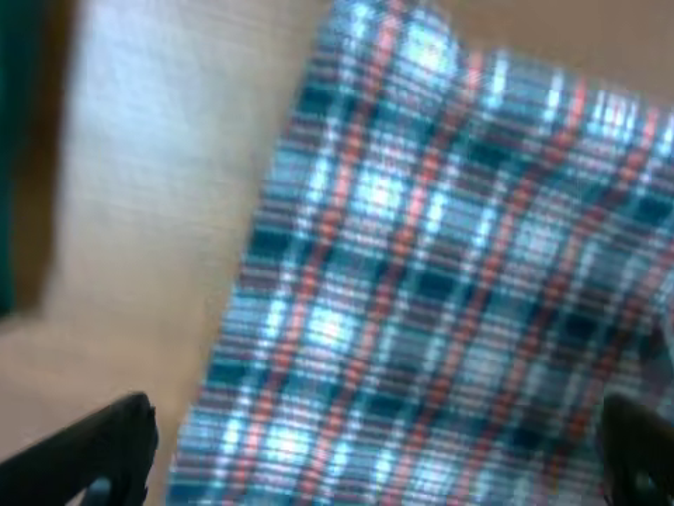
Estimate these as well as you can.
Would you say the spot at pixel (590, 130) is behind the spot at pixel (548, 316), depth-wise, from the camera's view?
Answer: no
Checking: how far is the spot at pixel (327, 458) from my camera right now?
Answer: 258 millimetres
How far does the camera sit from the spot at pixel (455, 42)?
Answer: 196 millimetres
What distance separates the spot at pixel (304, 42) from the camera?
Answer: 210 millimetres
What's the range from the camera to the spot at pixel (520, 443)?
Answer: 258 millimetres
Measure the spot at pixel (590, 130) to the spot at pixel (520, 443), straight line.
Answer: 179 millimetres
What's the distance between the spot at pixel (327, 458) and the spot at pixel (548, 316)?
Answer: 147 millimetres
